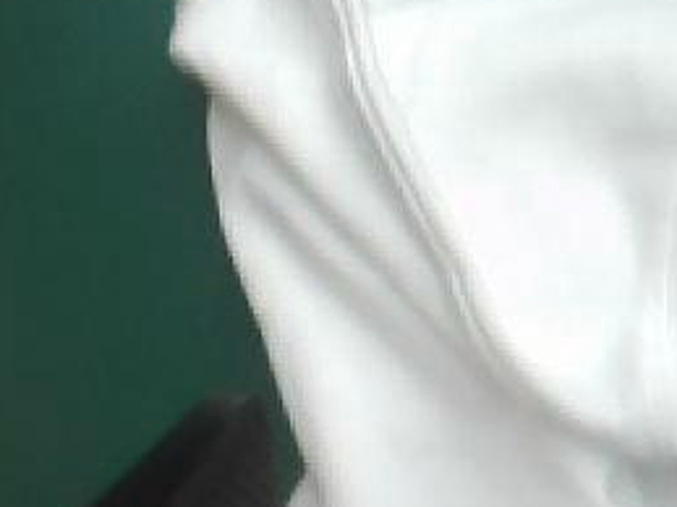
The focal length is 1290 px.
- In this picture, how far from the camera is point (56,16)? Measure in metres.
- 0.328 m
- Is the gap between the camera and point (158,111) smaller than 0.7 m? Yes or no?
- Yes
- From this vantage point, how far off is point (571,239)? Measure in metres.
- 0.267 m
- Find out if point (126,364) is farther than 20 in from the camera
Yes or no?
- No
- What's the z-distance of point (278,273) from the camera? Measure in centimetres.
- 28.1 cm
